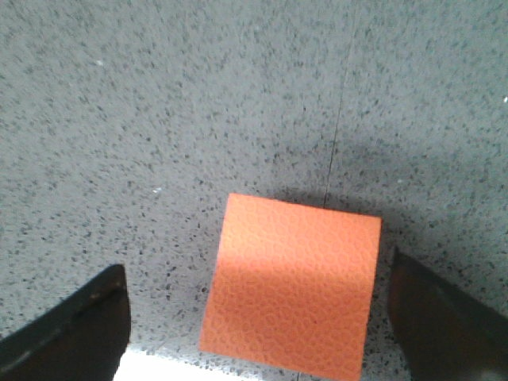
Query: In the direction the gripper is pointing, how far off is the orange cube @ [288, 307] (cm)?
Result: 2.2 cm
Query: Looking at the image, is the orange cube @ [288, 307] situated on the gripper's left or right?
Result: Right
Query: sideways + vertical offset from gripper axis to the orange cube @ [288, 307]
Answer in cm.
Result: Right 1.1 cm, down 2.4 cm
